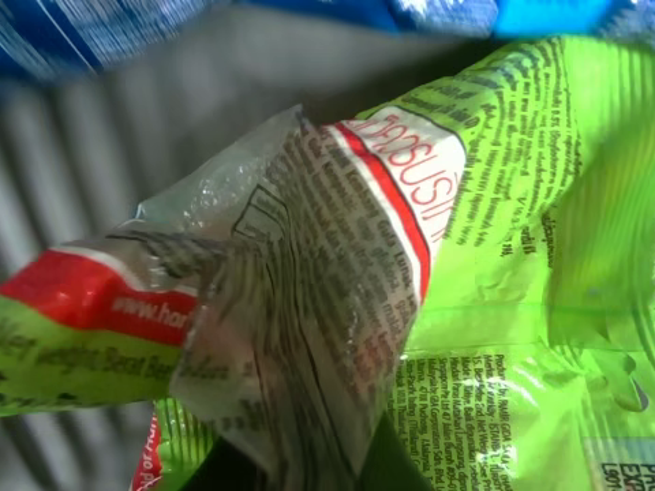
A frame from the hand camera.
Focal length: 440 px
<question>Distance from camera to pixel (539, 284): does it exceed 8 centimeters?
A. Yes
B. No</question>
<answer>A</answer>
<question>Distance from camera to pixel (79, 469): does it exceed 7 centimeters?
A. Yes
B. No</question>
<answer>A</answer>
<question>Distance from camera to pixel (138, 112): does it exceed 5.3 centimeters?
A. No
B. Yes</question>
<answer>B</answer>
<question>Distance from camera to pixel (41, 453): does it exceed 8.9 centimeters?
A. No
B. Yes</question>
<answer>B</answer>
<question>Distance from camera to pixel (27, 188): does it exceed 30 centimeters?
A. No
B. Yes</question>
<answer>A</answer>
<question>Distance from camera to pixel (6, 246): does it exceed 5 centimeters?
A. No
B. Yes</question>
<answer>B</answer>
